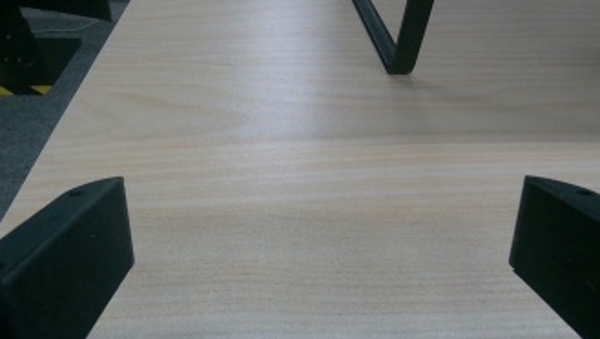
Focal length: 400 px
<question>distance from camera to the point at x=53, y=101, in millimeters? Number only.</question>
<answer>1127</answer>
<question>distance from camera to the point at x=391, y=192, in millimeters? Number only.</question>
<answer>184</answer>
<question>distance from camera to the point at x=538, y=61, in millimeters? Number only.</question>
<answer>279</answer>
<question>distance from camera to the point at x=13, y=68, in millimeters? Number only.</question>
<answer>1174</answer>
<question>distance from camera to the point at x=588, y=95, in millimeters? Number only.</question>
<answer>251</answer>
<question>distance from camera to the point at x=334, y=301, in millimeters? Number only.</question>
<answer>146</answer>
